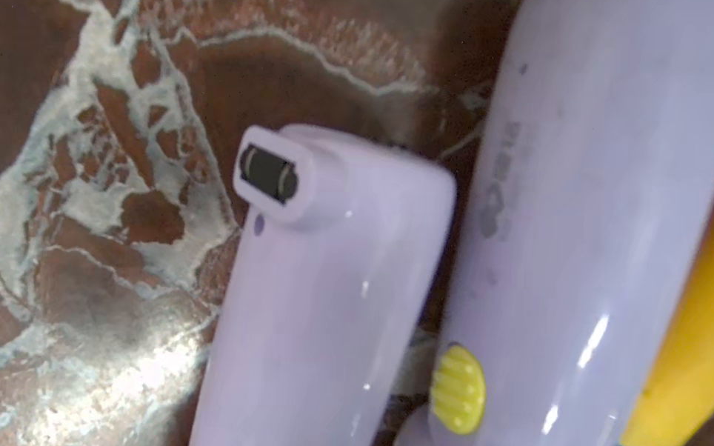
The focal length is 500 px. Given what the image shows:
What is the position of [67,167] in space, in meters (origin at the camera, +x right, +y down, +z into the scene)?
(-0.064, -0.012, 0.100)

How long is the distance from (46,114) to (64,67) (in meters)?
0.01

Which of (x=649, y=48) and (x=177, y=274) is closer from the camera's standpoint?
(x=649, y=48)

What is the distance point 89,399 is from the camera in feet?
0.38

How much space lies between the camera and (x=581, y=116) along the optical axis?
0.09m

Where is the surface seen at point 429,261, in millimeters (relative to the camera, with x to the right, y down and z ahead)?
(11, 6, 91)

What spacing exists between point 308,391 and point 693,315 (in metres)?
0.08

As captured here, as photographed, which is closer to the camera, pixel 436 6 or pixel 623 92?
pixel 623 92

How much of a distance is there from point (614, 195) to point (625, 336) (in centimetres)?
2.3

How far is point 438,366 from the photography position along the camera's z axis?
0.11m

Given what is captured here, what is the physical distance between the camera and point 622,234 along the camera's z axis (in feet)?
0.31

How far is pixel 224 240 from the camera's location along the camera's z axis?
0.372 ft

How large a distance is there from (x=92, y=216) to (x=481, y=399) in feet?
0.29

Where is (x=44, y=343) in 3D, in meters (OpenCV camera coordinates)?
(-0.077, 0.028, 0.108)

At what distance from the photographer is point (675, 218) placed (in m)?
0.10

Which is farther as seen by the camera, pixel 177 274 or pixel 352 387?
pixel 177 274

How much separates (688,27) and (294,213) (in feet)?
0.21

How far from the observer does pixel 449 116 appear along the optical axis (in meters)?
0.12

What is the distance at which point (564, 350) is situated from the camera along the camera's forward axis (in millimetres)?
99

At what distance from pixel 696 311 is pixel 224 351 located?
0.308 ft

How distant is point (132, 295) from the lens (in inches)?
4.36
